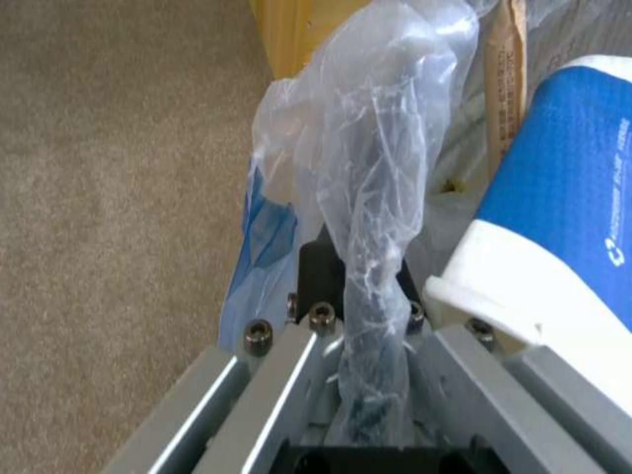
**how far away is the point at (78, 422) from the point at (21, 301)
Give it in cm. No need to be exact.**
12cm

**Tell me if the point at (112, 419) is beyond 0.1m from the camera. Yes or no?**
yes

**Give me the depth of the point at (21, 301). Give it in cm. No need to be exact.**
34cm

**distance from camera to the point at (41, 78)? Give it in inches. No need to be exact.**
18in

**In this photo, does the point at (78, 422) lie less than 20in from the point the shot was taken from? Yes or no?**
yes

